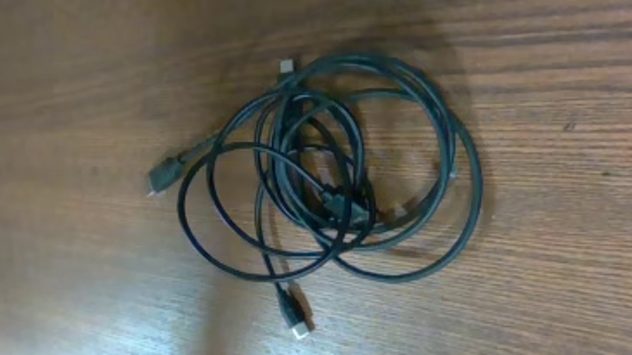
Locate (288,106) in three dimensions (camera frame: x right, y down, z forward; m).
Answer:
(-0.015, -0.036, 0.291)

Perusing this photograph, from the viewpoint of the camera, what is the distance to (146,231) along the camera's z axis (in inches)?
15.32

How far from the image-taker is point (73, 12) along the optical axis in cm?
41.7

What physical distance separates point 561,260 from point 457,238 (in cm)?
4.3

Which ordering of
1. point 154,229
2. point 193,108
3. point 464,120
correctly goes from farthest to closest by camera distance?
1. point 154,229
2. point 193,108
3. point 464,120

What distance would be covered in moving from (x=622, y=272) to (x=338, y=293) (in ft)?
0.439

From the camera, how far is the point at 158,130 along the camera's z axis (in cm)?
37.3

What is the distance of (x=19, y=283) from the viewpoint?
1.644 ft

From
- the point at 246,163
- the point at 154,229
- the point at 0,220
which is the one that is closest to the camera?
the point at 246,163

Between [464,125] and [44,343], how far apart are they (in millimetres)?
426

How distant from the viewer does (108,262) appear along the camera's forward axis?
419mm

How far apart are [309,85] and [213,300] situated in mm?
152

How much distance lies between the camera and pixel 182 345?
377 mm

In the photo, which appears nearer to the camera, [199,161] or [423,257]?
[423,257]

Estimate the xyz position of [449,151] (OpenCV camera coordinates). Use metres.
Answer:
(0.058, -0.011, 0.255)

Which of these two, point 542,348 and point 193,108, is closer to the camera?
point 542,348

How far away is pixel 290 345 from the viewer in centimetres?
32.3

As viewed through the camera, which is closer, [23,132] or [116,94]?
[116,94]

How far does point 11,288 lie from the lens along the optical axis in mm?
514

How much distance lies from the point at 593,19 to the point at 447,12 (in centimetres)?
5.8

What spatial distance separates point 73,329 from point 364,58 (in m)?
0.348

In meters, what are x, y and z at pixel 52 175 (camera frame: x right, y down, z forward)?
(-0.219, -0.002, 0.453)

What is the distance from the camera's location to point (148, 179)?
1.257 ft
